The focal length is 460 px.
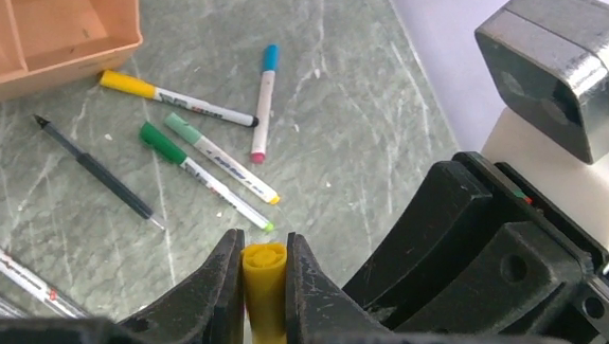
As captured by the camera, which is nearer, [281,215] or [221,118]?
[221,118]

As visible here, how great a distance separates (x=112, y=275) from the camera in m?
0.318

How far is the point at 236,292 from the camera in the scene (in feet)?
0.323

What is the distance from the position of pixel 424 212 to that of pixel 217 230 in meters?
0.251

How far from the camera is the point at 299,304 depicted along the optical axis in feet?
0.283

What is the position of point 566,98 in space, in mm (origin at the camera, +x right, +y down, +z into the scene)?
(67, -19, 120)

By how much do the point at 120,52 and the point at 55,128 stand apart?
0.069m

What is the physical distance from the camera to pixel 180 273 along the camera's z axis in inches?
13.85

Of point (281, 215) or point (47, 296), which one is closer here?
point (47, 296)

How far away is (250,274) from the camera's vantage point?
0.113 meters

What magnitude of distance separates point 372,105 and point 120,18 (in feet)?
1.012

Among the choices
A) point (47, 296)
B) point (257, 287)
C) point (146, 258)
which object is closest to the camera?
point (257, 287)

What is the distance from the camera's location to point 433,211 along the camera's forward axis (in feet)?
0.516

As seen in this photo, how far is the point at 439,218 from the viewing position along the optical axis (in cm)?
15.5

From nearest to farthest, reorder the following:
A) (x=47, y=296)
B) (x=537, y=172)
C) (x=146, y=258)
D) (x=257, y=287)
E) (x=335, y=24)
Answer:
1. (x=257, y=287)
2. (x=537, y=172)
3. (x=47, y=296)
4. (x=146, y=258)
5. (x=335, y=24)

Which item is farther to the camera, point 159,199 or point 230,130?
point 230,130

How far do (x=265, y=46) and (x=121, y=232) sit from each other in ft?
0.766

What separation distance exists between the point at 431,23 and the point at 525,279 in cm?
60.1

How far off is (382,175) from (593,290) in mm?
408

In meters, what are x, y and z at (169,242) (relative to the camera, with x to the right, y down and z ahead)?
(-0.105, 0.055, 0.351)

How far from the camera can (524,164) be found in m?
0.157

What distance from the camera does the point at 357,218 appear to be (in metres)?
0.493

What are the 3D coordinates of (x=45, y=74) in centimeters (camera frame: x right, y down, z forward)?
(-16.5, -6.2, 28.5)
